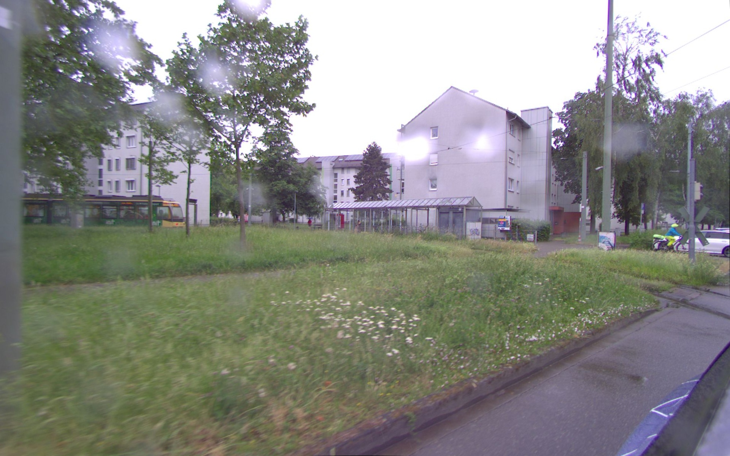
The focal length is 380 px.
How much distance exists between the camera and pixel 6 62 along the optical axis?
2312 mm

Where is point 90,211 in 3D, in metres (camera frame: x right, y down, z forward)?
(-25.81, -1.16, 36.09)

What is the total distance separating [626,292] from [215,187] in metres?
71.8

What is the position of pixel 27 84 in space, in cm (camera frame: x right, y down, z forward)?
(-218, -88, 248)

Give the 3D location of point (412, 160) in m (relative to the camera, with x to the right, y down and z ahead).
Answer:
(5.74, -6.58, 41.13)

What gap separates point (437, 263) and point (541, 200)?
3523 centimetres

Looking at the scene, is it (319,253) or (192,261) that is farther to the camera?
(319,253)

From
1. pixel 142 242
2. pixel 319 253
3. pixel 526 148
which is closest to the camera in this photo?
pixel 319 253

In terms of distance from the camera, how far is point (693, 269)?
1043cm

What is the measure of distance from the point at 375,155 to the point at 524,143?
123 feet

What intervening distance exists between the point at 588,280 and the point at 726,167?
50.1 metres

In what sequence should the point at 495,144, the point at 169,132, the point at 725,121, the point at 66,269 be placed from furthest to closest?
1. the point at 725,121
2. the point at 495,144
3. the point at 169,132
4. the point at 66,269

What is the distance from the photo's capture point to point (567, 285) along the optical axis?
6.37 m

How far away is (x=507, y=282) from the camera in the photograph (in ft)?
20.5

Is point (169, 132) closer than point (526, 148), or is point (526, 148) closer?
point (169, 132)

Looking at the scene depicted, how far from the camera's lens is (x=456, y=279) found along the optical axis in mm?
6134

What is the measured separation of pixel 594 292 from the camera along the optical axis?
21.3 ft

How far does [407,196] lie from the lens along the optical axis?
4154cm

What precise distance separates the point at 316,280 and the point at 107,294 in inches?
123

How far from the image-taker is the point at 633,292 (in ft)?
22.8

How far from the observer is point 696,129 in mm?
35315

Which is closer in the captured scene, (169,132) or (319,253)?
(319,253)

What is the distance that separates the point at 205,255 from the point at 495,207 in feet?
100
